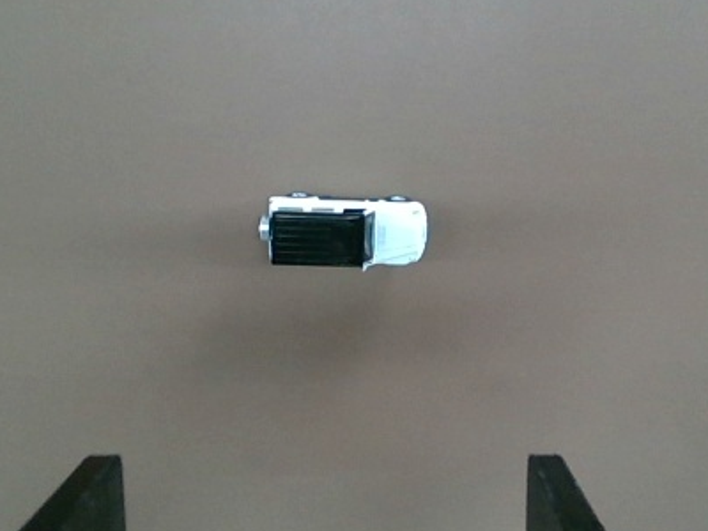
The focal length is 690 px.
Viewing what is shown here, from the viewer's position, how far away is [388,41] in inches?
20.98

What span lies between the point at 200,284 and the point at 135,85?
17.1 cm

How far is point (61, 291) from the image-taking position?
1.917 ft

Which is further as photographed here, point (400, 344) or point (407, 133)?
point (400, 344)

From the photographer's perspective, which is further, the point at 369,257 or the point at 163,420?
the point at 163,420

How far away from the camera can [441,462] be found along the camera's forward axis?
0.627 metres

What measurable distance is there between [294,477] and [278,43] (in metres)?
0.377

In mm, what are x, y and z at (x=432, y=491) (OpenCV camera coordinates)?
(71, 203, 635)

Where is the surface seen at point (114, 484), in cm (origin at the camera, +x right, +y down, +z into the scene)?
(-5.4, 4.9, 15.9)

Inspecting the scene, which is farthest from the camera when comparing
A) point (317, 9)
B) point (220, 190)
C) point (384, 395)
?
point (384, 395)

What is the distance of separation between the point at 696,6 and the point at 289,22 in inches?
12.84

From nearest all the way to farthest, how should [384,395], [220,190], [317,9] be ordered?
1. [317,9]
2. [220,190]
3. [384,395]

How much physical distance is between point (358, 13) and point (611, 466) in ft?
1.495

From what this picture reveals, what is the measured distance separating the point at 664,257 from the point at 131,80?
46.6 cm

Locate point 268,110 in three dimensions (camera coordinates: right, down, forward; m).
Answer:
(-0.069, -0.125, 0.547)

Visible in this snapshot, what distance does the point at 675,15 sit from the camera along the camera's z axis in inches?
20.76

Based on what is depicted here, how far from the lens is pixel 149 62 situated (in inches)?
21.11

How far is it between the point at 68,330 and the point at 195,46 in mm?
263

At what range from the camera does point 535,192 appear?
0.565m

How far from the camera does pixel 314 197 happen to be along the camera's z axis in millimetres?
550

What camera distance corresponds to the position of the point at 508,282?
585 millimetres

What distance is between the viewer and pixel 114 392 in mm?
608

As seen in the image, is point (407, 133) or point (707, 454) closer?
point (407, 133)
